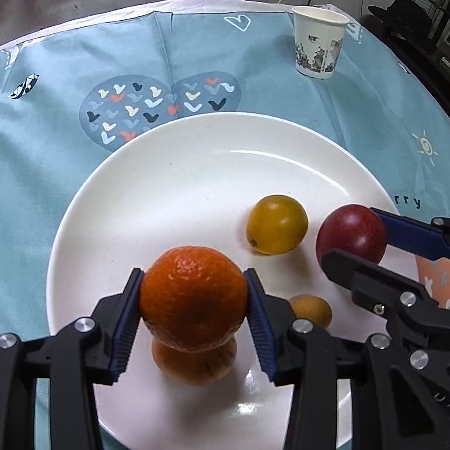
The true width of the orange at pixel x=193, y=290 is 4 centimeters.
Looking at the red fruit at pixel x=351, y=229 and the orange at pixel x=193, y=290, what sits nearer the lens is the orange.
